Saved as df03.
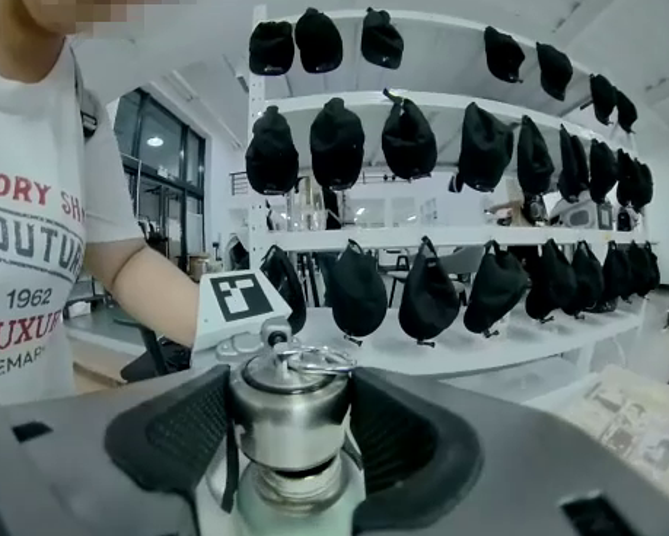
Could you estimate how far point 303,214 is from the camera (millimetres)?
605

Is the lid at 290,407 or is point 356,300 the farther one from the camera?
point 356,300

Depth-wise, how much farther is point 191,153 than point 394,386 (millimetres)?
4653

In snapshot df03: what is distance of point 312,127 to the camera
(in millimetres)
518

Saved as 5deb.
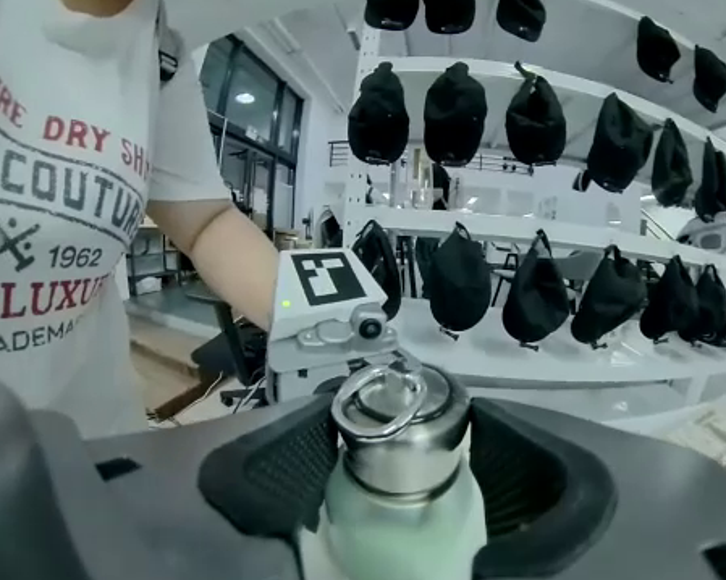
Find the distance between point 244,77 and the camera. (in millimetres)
3641

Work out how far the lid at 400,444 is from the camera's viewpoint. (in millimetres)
86

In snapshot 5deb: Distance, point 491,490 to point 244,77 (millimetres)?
5959

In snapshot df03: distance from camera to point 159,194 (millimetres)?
3696

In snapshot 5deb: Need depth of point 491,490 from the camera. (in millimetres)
78

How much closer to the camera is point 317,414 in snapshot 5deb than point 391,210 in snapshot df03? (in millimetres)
5263

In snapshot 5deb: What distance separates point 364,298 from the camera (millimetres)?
193

